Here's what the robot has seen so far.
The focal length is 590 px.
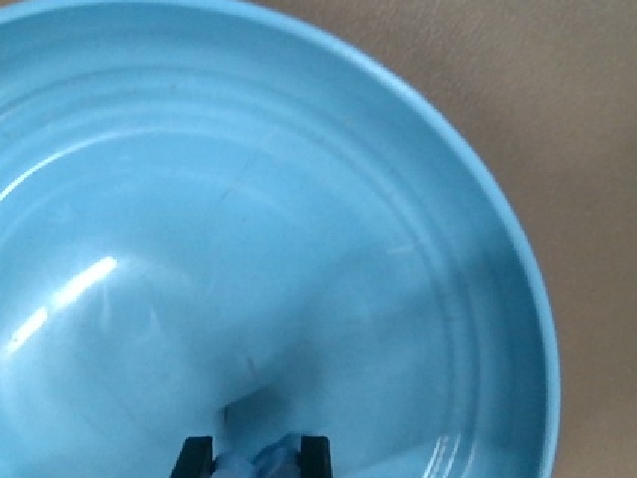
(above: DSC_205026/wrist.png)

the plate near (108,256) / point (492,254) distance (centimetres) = 9.9
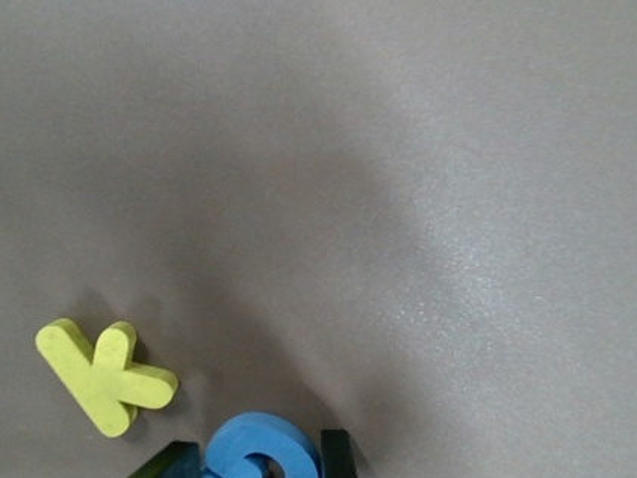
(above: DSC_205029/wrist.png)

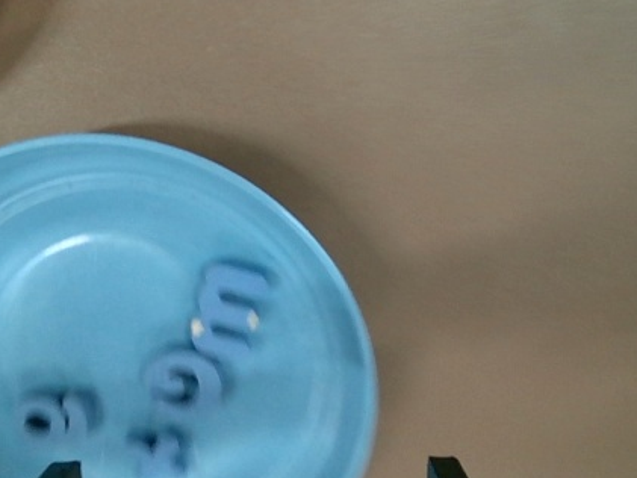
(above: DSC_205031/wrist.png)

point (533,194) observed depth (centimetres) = 22.6
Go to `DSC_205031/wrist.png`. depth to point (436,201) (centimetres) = 22.6
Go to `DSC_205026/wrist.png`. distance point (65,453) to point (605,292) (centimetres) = 15.9
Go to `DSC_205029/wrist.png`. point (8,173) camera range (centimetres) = 14.7
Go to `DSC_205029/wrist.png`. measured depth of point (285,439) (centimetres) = 14.4
